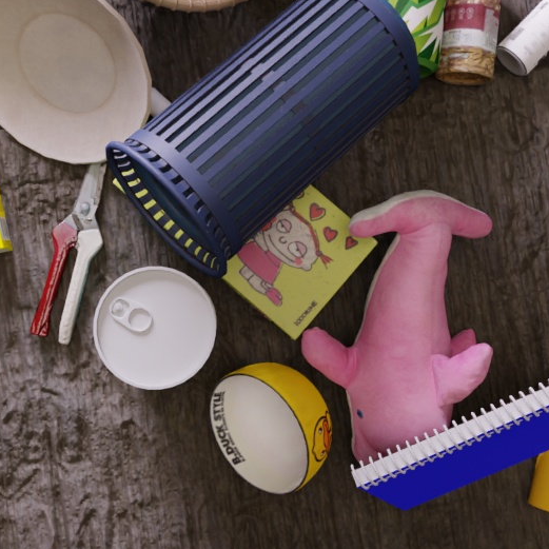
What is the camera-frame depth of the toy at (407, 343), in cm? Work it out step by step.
Opposite edges: (393, 196), (391, 450)
True size across the view ≈ 22.3 cm
Apparent size = sqrt((393 - 391)^2 + (450 - 196)^2) = 254 px
Focal length ≈ 970 px
Distance from the camera = focal length * true size / apparent size = 970 * 22.3 / 254 = 85.2 cm
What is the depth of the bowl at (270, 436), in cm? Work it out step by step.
Opposite edges: (270, 362), (270, 493)
True size across the view ≈ 11.9 cm
Apparent size = 493 - 362 = 131 px
Distance from the camera = focal length * true size / apparent size = 970 * 11.9 / 131 = 88.1 cm
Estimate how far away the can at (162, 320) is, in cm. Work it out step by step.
Opposite edges: (92, 328), (216, 328)
True size across the view ≈ 11.0 cm
Apparent size = 216 - 92 = 124 px
Distance from the camera = focal length * true size / apparent size = 970 * 11.0 / 124 = 86.0 cm
